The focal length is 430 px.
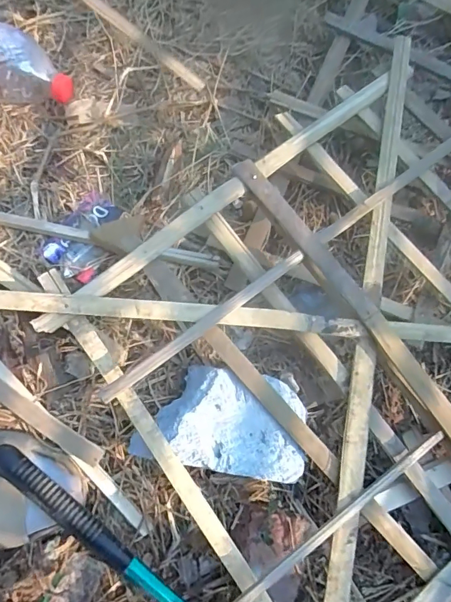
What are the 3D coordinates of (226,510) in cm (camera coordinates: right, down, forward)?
(0.2, 23.0, 47.2)

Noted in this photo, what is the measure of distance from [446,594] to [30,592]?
0.41 metres

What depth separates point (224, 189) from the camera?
47.5cm

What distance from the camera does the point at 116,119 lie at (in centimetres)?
57.0

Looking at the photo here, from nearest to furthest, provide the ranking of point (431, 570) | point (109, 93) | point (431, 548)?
point (431, 570), point (431, 548), point (109, 93)

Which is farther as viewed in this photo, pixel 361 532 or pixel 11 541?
pixel 361 532

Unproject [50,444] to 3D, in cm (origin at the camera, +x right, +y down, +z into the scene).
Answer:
(-19.1, 15.7, 47.0)

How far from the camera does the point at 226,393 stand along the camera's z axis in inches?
17.13

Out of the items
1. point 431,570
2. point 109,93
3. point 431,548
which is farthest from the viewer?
point 109,93

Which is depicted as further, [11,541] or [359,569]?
[359,569]

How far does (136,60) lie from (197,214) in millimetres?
291

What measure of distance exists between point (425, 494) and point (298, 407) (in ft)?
0.48

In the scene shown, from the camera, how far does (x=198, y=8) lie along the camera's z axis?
0.62 meters

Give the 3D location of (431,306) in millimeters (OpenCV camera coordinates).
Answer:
(238, 6, 496)

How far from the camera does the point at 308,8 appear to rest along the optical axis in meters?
0.62

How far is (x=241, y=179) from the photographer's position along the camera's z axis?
1.565ft

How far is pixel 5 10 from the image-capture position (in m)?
0.60

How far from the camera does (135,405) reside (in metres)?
0.42

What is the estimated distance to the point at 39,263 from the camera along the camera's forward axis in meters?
0.50

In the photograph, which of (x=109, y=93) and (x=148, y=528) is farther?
(x=109, y=93)

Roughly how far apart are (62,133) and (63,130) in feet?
0.04

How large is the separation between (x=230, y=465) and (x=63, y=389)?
205mm

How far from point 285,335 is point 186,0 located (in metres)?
0.50
